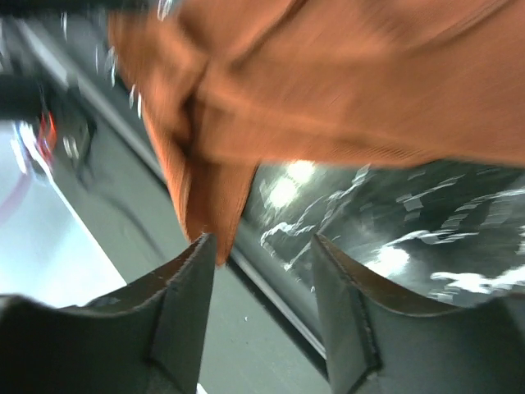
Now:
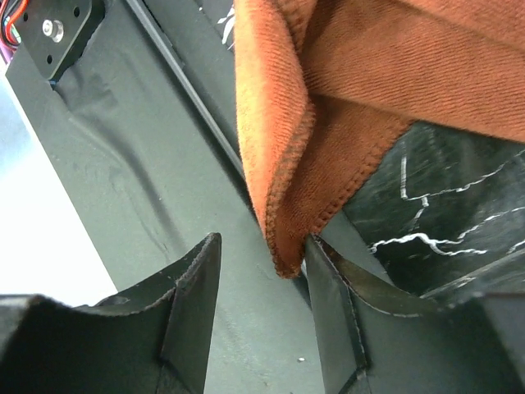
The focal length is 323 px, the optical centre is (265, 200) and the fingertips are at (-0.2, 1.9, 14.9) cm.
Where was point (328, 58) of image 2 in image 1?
[204, 139]
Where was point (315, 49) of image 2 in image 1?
[197, 134]
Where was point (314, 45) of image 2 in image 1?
[197, 132]
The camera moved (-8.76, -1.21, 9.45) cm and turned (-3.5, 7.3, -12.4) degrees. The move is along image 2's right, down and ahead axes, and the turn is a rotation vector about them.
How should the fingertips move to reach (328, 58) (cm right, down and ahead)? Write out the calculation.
Same point in image 1: (204, 139)
Lens distortion: small
With the camera's turn undone = (204, 139) rotated by (3.5, -7.3, 12.4) degrees = (177, 99)
Parallax in x = 177 - 328 = -151 px
Pixels from centre = 177 - 265 = -88 px
Depth = (focal length * move right - pixels from centre * move ahead) / parallax = (323 * (-8.76) - (-88) * 9.45) / (-151) = (-2829.48 - (-831.6)) / (-151) = -1997.88 / (-151) = 13.2 cm
Right of the camera = (x - centre x) * depth / focal length = (328 - 265) * 13.2 / 323 = 2.6 cm
Down from the camera = (y - centre y) * depth / focal length = (58 - 200) * 13.2 / 323 = -5.8 cm
Offset = (right, down, depth) - fingertips = (2.6, -5.8, 13.2) - (-0.2, 1.9, 14.9) = (2.8, -7.7, -1.7) cm
Between the fingers? no
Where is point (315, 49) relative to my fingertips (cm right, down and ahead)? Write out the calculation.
Same point in image 1: (197, 134)
Lens distortion: small
With the camera's turn undone = (197, 134) rotated by (3.5, -7.3, 12.4) degrees = (170, 92)
Parallax in x = 170 - 315 = -145 px
Pixels from centre = 170 - 265 = -95 px
Depth = (focal length * move right - pixels from centre * move ahead) / parallax = (323 * (-8.76) - (-95) * 9.45) / (-145) = (-2829.48 - (-897.75)) / (-145) = -1931.73 / (-145) = 13.3 cm
Right of the camera = (x - centre x) * depth / focal length = (315 - 265) * 13.3 / 323 = 2.1 cm
Down from the camera = (y - centre y) * depth / focal length = (49 - 200) * 13.3 / 323 = -6.2 cm
Offset = (right, down, depth) - fingertips = (2.1, -6.2, 13.3) - (-0.2, 1.9, 14.9) = (2.3, -8.1, -1.6) cm
Between the fingers? no
